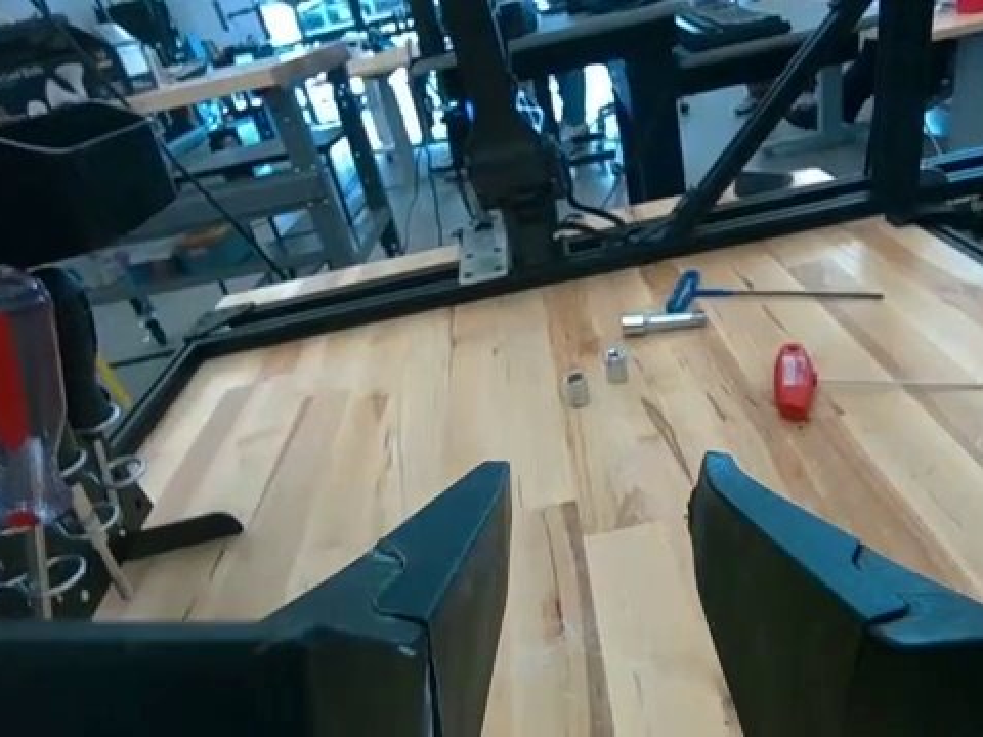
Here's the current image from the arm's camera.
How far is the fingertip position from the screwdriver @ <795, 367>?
14.5 inches
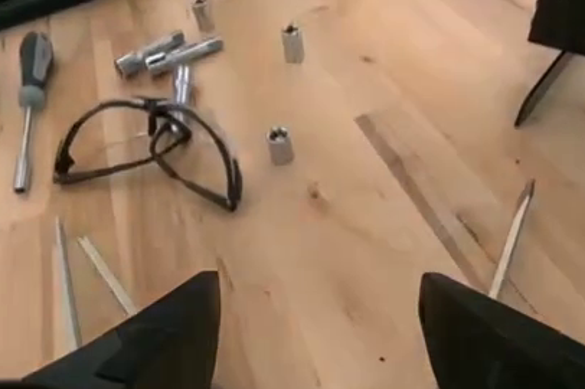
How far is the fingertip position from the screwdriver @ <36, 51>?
16.6 inches
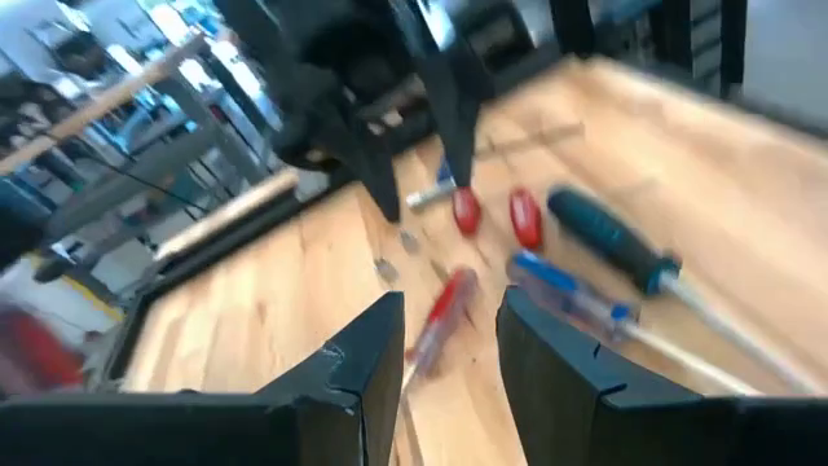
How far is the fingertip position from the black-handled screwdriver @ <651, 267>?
8.5 inches
